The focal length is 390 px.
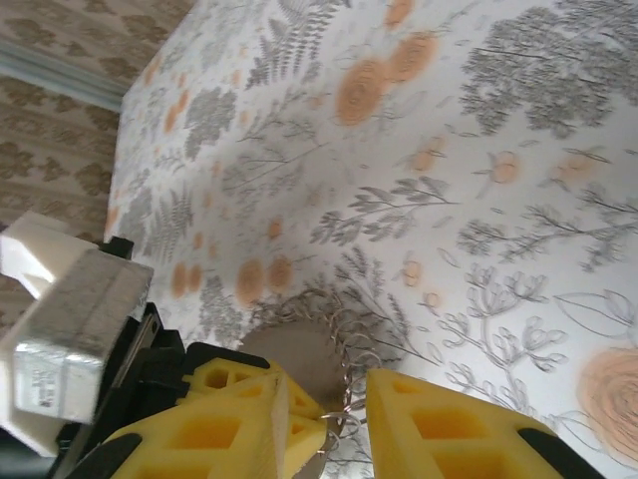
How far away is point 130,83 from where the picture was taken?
2.570 feet

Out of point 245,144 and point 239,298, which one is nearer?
point 239,298

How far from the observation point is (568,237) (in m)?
0.157

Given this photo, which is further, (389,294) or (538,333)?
(389,294)

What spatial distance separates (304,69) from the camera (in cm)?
31.3

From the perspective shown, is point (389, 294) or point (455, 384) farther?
point (389, 294)

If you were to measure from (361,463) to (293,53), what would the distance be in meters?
0.309

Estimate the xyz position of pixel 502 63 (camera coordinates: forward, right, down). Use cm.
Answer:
(18.9, 8.9, -8.6)

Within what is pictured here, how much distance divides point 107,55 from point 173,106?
300 millimetres

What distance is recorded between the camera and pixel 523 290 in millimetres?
167

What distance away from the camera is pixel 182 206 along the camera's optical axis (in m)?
0.458

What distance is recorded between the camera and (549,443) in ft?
0.193

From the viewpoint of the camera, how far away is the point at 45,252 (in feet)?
0.438

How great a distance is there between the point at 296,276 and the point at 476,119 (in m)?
0.156

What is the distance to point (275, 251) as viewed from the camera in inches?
12.05

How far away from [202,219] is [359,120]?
0.224m

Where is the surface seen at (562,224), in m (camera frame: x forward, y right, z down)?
(0.159, 0.099, -0.006)
